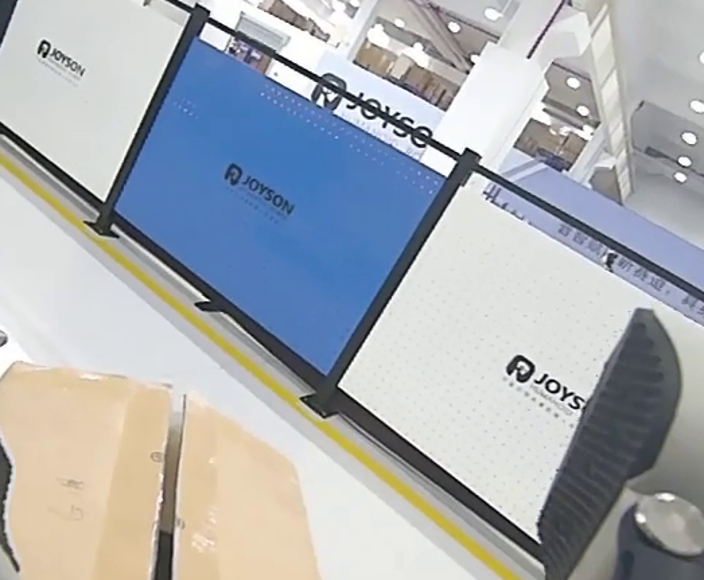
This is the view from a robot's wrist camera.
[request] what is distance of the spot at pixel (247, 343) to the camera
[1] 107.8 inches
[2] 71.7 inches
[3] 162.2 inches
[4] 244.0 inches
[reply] [1] 107.8 inches
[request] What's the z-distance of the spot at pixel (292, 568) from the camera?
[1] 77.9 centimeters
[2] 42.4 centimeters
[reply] [2] 42.4 centimeters
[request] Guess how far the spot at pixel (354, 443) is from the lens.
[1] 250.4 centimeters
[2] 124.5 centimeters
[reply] [1] 250.4 centimeters
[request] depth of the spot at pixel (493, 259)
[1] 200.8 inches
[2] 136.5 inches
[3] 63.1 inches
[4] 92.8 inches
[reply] [4] 92.8 inches
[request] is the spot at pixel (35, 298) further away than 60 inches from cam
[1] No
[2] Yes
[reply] [2] Yes
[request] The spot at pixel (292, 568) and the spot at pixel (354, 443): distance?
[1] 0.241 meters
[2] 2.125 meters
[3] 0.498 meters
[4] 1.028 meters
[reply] [2] 2.125 meters
